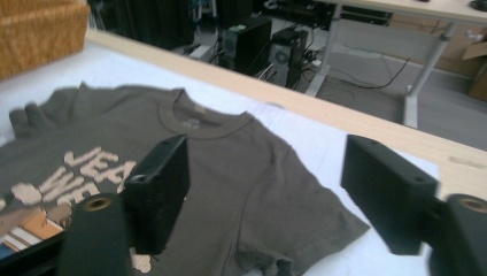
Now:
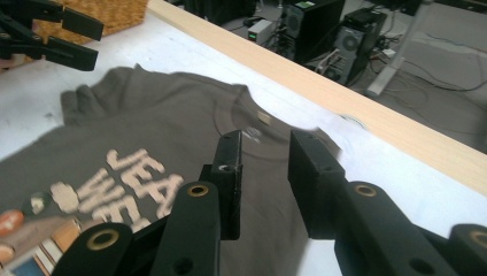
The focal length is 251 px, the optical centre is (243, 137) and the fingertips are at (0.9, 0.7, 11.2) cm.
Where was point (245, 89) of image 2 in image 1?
[182, 91]
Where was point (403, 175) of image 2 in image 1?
[311, 134]
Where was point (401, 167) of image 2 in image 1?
[310, 129]
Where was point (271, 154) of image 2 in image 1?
[209, 135]
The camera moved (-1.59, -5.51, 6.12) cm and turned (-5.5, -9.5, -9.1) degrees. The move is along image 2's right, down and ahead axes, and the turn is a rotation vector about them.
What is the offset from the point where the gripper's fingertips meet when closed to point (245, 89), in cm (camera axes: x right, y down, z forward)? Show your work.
In image 1: (182, 91)
Lens distortion: small
With the camera's turn undone = (182, 91) rotated by (5.5, 9.5, 9.1) degrees = (234, 61)
Parallax in y = 61 - 89 = -28 px
Pixels from centre = 61 - 137 = -76 px
Depth = (focal length * move down - pixels from centre * move ahead) / parallax = (251 * (-5.51) - (-76) * 6.12) / (-28) = (-1383.01 - (-465.12)) / (-28) = -917.89 / (-28) = 32.8 cm
Right of the camera = (x - centre x) * depth / focal length = (245 - 243) * 32.8 / 251 = 0.3 cm
Down from the camera = (y - centre y) * depth / focal length = (89 - 137) * 32.8 / 251 = -6.3 cm
Offset = (right, down, depth) - fingertips = (0.3, -6.3, 32.8) - (0.9, 0.7, 11.2) = (-0.6, -7.0, 21.6) cm
Would the fingertips close on that exact spot? no
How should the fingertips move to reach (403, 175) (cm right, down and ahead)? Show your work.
In image 1: (311, 134)
Lens distortion: small
With the camera's turn undone = (311, 134) rotated by (5.5, 9.5, 9.1) degrees = (360, 124)
Parallax in y = 124 - 175 = -51 px
Pixels from centre = 124 - 137 = -13 px
Depth = (focal length * move down - pixels from centre * move ahead) / parallax = (251 * (-5.51) - (-13) * 6.12) / (-51) = (-1383.01 - (-79.56)) / (-51) = -1303.45 / (-51) = 25.6 cm
Right of the camera ~ 16.6 cm
Down from the camera ~ 3.9 cm
Offset = (right, down, depth) - fingertips = (16.6, 3.9, 25.6) - (0.9, 0.7, 11.2) = (15.7, 3.2, 14.4) cm
Would the fingertips close on that exact spot? no
